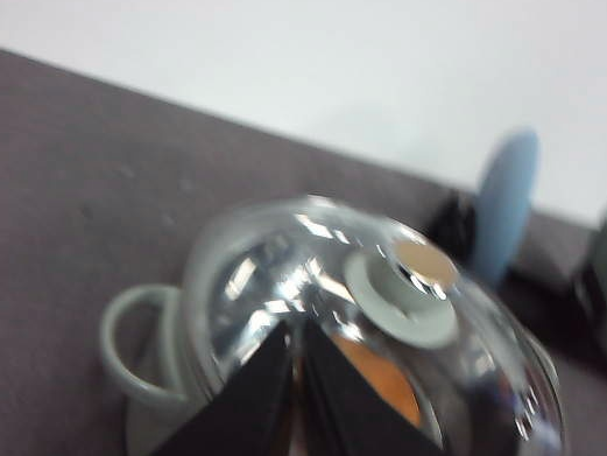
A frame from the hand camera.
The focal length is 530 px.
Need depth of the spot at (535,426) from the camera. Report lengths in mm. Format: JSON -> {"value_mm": 305}
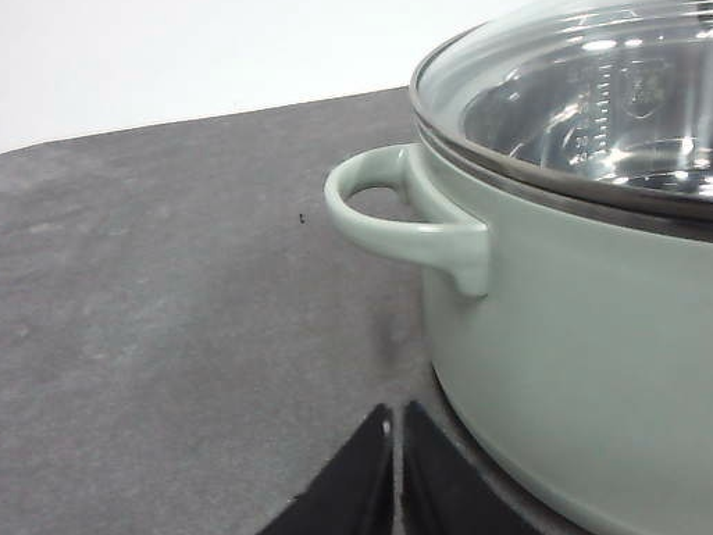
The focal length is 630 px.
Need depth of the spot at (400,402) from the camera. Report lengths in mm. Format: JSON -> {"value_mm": 300}
